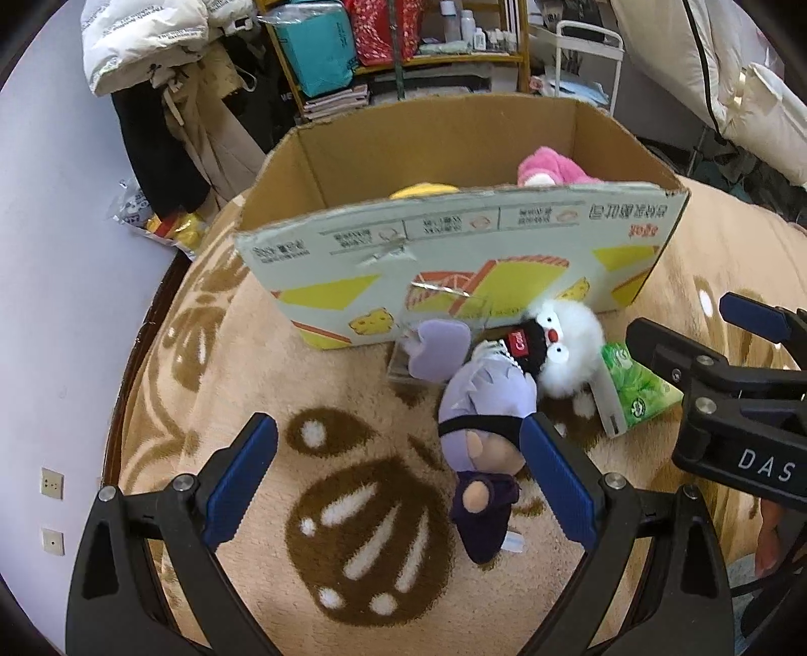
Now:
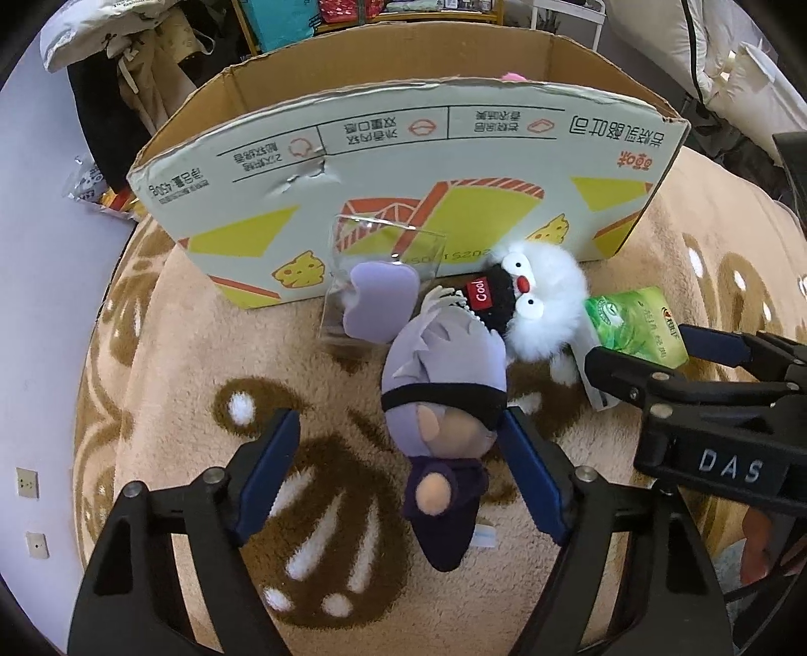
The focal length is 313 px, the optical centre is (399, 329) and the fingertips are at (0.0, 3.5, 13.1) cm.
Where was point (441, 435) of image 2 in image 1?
[484, 454]
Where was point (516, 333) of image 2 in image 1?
[546, 375]
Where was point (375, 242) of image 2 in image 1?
[436, 302]
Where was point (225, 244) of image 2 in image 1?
[313, 299]
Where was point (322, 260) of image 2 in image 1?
[392, 314]
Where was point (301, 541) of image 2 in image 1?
[360, 545]
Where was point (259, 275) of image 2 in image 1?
[337, 324]
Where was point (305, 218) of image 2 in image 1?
[385, 283]
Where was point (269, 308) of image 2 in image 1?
[340, 349]
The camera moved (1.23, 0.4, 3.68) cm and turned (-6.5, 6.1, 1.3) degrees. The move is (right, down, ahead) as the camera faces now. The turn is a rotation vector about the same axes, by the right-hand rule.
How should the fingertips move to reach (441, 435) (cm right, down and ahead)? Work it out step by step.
Same point in image 1: (484, 454)
Lens distortion: too large to triangulate
Depth by eye ~ 10.0 cm
Right of the camera ~ 1.4 cm
Down from the camera ~ 3.6 cm
From the fingertips = (right, down, depth) - fingertips = (1.4, 3.6, 10.0) - (0.0, 3.5, 13.1) = (1.4, 0.1, -3.1) cm
Would the fingertips close on that exact spot? maybe
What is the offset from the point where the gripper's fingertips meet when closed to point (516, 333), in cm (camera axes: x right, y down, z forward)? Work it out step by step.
Same point in image 1: (546, 375)
Lens distortion: too large to triangulate
Depth by eye ~ 13.1 cm
Right of the camera ~ 5.2 cm
Down from the camera ~ 0.2 cm
From the fingertips = (right, down, depth) - fingertips = (5.2, 0.2, 13.1) - (0.0, 3.5, 13.1) = (5.2, -3.3, 0.0) cm
Would the fingertips close on that exact spot? no
